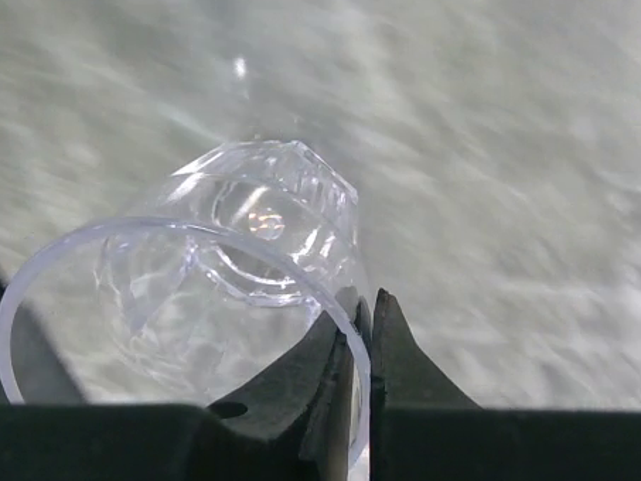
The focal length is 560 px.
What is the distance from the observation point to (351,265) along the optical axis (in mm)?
234

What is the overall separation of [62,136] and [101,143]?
1.3 cm

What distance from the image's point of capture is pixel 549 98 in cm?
20.2

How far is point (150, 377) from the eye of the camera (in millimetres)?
262

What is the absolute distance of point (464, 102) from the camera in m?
0.204

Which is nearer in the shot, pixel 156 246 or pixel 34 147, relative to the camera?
pixel 34 147

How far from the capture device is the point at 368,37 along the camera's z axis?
19.5 centimetres

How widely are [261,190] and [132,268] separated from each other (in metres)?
0.067

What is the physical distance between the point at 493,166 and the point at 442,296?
0.062 metres

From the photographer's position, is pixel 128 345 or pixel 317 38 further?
pixel 128 345

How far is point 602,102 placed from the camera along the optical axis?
0.202 meters

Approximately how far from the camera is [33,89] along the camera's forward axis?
206 millimetres

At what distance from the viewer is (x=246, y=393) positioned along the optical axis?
83 millimetres

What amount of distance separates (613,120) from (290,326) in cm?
15.9

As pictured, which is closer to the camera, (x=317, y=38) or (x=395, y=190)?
(x=317, y=38)

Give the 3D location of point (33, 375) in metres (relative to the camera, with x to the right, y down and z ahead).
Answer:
(-0.126, 0.060, 0.260)

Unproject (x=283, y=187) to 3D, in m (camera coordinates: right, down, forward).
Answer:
(-0.014, -0.021, 0.218)

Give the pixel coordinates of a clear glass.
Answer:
(211,275)
